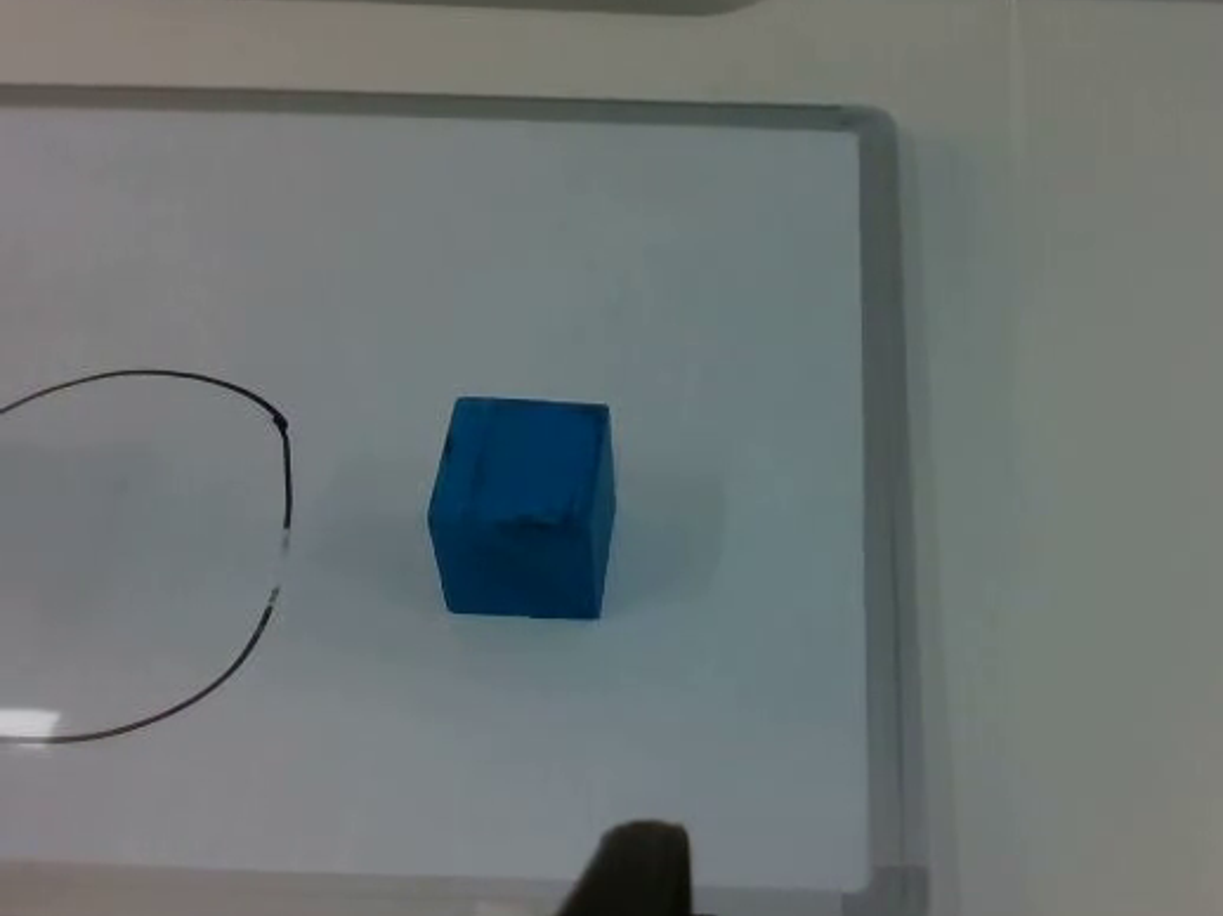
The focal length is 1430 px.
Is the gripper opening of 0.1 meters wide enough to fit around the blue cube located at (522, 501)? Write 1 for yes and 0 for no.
1
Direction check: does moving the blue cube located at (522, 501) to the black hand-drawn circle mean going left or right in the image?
Left.
